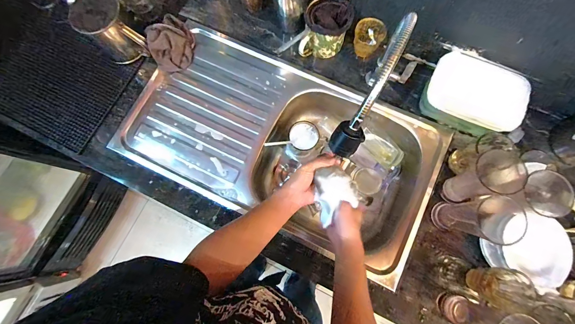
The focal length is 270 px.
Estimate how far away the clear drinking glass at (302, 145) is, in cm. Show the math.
Edges: (302, 120), (302, 164)
True size ~ 11.6 cm
Apparent size = 164 - 120 = 44 px
Distance from the camera = focal length * true size / apparent size = 270 * 11.6 / 44 = 71.2 cm
